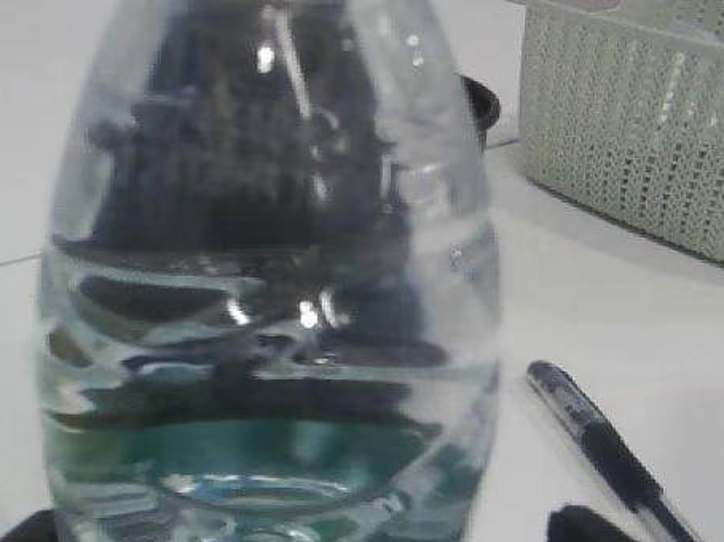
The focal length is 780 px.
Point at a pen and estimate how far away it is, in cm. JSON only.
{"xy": [574, 410], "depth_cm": 26.2}
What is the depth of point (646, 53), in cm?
34.7
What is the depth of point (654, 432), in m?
0.26
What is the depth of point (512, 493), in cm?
23.7
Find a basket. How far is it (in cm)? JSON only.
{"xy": [664, 107], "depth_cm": 34.9}
